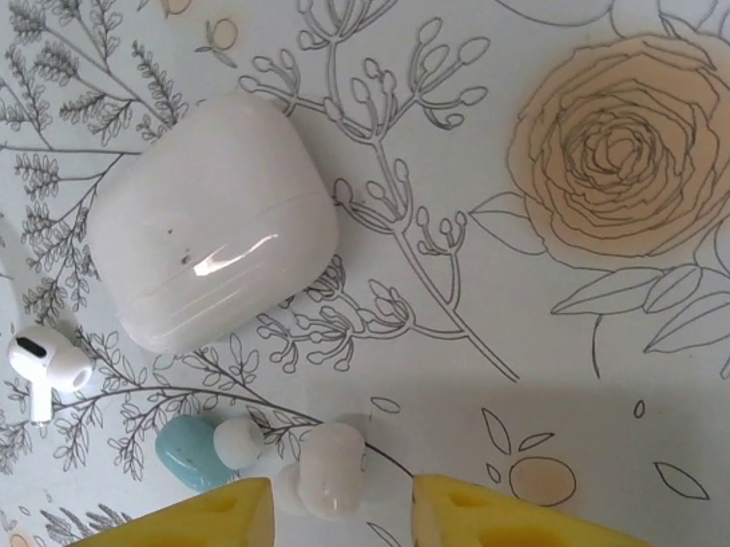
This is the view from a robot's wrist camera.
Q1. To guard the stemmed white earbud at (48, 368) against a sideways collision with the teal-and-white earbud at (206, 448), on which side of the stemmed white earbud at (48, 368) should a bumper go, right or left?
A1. right

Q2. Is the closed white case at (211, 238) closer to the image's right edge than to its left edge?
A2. no

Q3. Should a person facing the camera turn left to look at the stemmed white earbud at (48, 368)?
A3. no

